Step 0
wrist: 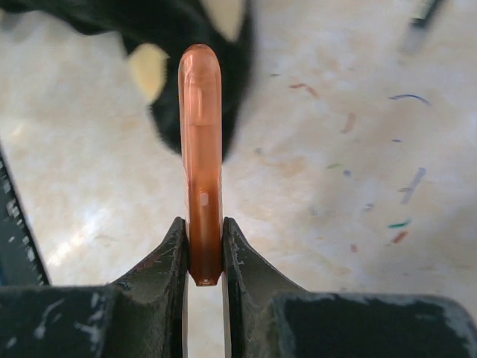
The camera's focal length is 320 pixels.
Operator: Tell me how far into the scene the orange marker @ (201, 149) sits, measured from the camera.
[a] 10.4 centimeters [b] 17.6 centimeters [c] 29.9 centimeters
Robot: [a]
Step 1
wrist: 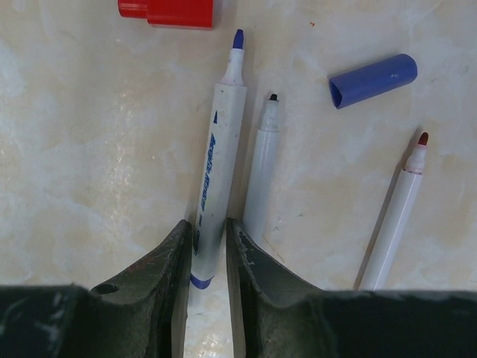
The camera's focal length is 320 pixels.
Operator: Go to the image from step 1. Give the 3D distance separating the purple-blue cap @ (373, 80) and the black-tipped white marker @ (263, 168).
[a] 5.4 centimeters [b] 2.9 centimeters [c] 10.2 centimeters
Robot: [a]
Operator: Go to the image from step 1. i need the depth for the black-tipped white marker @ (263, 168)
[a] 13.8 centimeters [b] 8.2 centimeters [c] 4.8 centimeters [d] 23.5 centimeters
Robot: [a]
